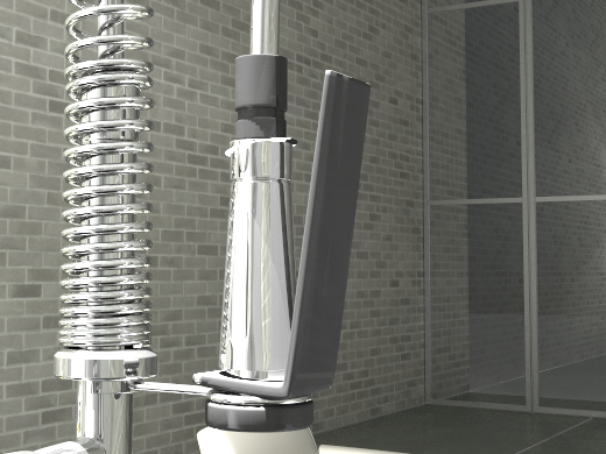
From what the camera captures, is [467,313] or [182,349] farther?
[467,313]

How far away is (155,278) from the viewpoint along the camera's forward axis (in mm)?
6635

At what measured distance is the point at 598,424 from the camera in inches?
363

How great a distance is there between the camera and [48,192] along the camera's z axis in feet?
19.0

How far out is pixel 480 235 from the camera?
1022 cm

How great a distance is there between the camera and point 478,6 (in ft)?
33.8

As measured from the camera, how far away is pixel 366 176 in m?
9.39

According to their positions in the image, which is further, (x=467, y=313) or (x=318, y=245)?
(x=467, y=313)

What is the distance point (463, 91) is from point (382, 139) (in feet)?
3.93

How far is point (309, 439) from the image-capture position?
15.0 ft

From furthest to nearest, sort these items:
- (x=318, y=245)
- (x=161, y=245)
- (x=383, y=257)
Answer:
(x=383, y=257)
(x=161, y=245)
(x=318, y=245)

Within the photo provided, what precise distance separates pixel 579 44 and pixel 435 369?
345 centimetres

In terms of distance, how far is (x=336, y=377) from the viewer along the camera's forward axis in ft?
28.9

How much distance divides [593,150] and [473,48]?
159 cm

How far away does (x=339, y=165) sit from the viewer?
326 mm

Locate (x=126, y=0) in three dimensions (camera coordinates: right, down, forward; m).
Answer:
(-1.11, -1.43, 6.41)

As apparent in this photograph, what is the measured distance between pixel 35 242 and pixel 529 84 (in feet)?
19.2

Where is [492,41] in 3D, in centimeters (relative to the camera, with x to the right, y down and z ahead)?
(187, -184, 1023)

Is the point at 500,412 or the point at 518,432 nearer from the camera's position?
the point at 518,432

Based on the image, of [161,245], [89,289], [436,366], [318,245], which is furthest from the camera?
[436,366]

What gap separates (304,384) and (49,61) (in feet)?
18.8

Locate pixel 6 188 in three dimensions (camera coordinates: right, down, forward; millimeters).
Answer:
(-1597, -210, 5499)

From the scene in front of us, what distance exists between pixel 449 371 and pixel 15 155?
5.92 meters
